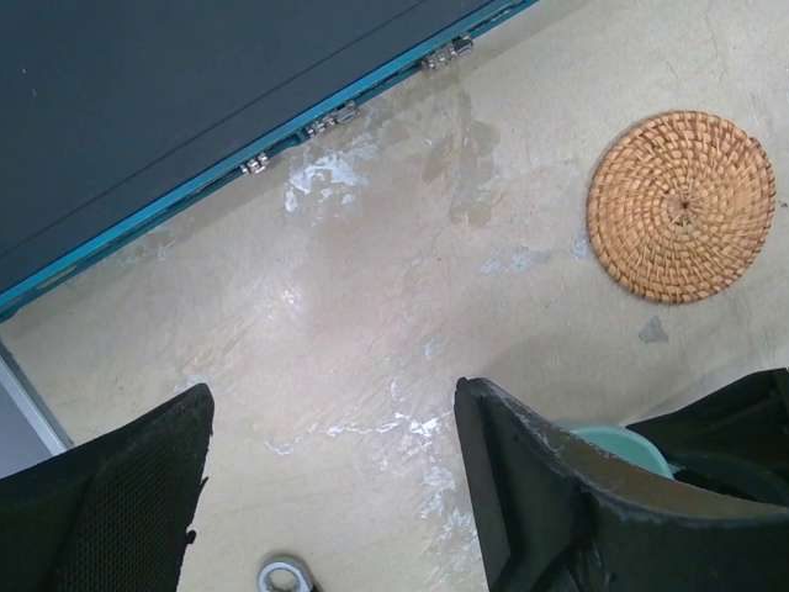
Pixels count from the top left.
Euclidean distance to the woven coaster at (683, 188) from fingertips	251 mm.
